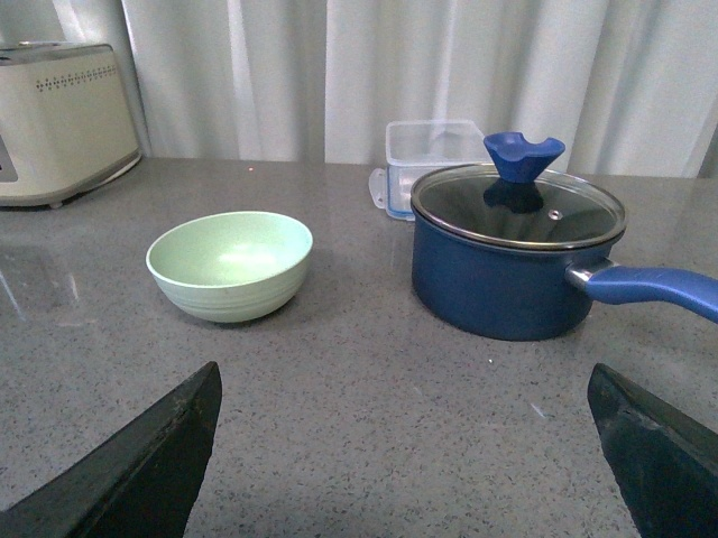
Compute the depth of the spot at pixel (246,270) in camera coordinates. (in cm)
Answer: 42.5 cm
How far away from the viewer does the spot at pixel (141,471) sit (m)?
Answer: 0.069 m
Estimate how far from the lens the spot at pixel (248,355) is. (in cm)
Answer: 33.6 cm
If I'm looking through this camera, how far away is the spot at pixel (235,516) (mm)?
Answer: 231 mm
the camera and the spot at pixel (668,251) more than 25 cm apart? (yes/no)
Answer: yes
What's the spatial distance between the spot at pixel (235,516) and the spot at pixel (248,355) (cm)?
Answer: 12.5 cm
